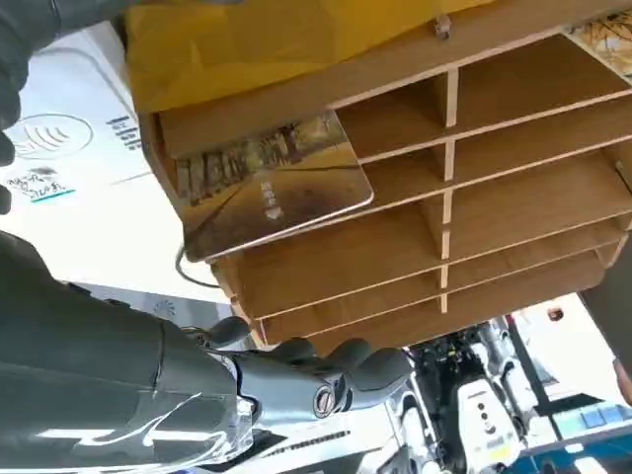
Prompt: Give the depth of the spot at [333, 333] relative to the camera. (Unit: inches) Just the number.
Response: 9.7

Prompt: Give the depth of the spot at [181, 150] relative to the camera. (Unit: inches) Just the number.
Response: 5.3

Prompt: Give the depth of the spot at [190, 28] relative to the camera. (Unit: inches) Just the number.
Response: 5.7

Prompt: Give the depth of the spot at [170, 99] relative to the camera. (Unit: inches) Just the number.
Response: 5.5

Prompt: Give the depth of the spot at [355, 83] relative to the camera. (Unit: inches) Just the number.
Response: 5.3

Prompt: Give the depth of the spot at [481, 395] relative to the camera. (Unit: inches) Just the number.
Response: 73.8

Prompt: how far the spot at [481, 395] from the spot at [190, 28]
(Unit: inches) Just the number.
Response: 80.2

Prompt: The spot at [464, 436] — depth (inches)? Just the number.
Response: 71.7

